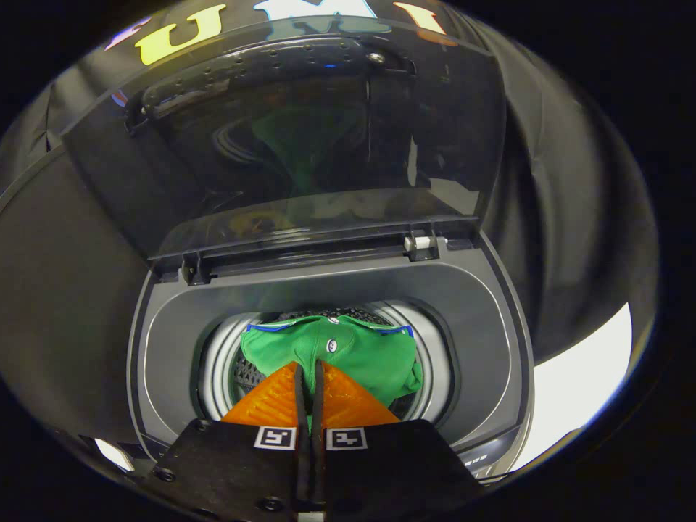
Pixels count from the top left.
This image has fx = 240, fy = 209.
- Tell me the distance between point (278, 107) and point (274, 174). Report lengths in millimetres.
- about 65 millimeters
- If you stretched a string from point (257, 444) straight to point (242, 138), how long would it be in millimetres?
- about 200 millimeters
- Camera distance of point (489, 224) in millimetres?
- about 758 millimeters
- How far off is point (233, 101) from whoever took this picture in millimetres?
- about 111 millimeters
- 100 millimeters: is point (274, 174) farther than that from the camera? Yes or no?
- yes
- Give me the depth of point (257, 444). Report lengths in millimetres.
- about 50 millimeters
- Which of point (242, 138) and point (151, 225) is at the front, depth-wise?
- point (242, 138)
